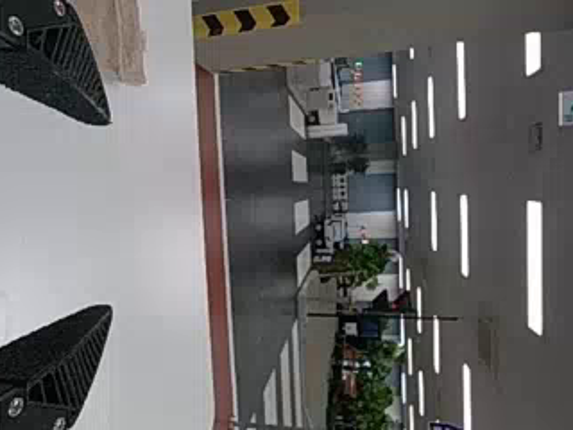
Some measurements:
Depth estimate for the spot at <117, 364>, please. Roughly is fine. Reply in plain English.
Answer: The spot at <117, 364> appears at a camera distance of 0.41 meters.
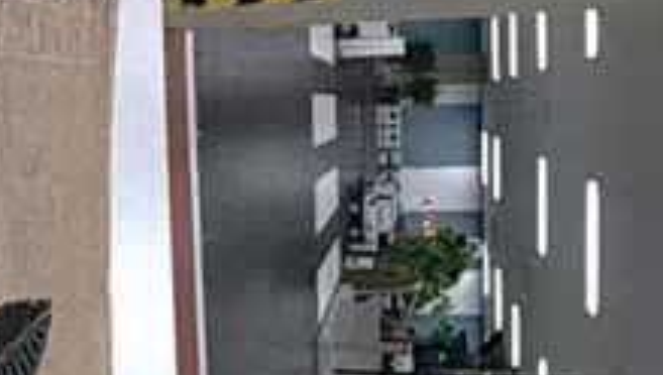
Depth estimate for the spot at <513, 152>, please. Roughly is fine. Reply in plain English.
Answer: The spot at <513, 152> appears at a camera distance of 9.77 meters.
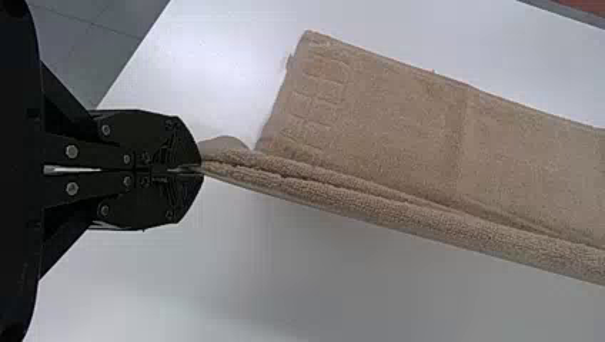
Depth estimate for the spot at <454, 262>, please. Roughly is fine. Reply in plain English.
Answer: The spot at <454, 262> appears at a camera distance of 0.30 meters.
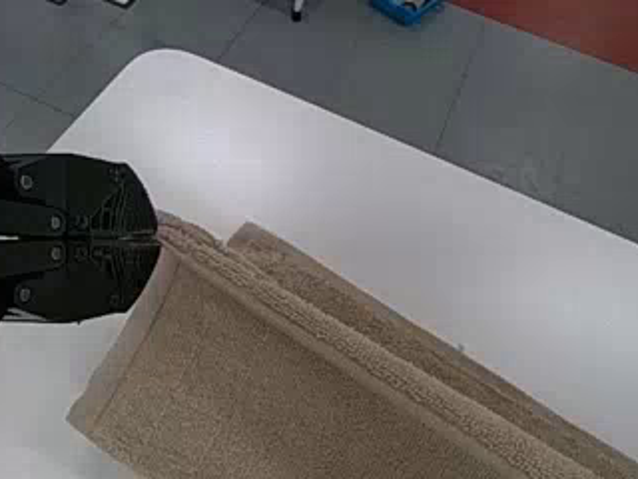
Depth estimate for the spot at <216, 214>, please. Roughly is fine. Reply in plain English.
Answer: The spot at <216, 214> appears at a camera distance of 0.31 meters.
